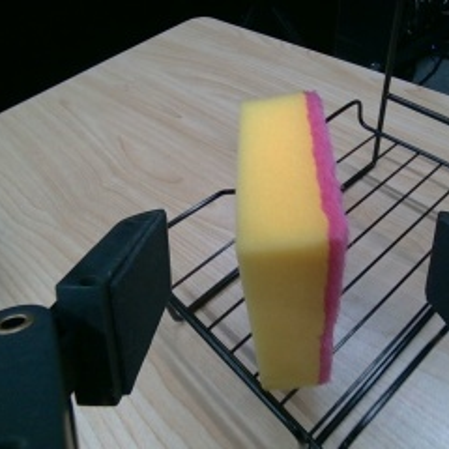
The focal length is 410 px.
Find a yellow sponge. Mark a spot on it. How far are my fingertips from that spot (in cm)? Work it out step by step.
Where the fingertips would meet: pixel (298, 255), depth: about 11.2 cm
Yellow sponge: pixel (283, 253), depth: about 10.4 cm
Ahead = object depth - fingertip depth = 10.4 - 11.2 = -0.8 cm
Right of the fingertips: about -0.5 cm
Down from the fingertips: about -0.1 cm
Straight-line distance = sqrt(ahead^2 + right^2 + down^2) = sqrt((-0.8)^2 + (-0.5)^2 + (-0.1)^2) = 0.9 cm
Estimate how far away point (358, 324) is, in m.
0.239
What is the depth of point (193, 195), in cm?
32.6
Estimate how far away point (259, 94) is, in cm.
41.5
